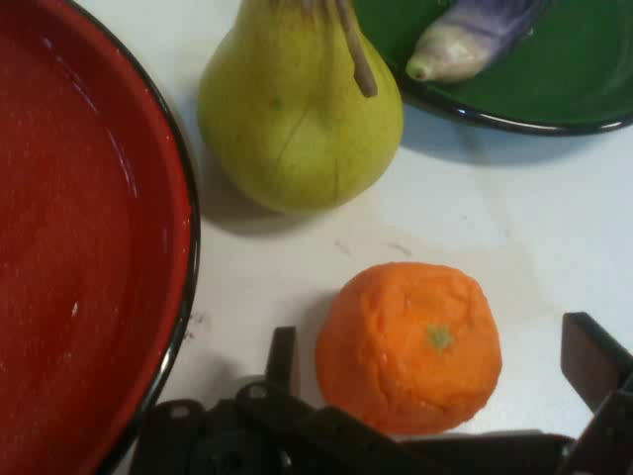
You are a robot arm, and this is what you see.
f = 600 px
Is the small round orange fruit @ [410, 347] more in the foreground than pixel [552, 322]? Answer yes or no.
Yes
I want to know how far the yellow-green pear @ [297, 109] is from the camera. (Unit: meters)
About 0.194 meters
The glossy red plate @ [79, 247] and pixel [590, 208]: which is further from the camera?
Pixel [590, 208]
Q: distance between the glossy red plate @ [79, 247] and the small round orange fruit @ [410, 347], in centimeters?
About 12.6 centimeters
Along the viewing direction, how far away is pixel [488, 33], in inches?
About 10.2 inches
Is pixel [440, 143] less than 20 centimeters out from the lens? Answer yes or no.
No
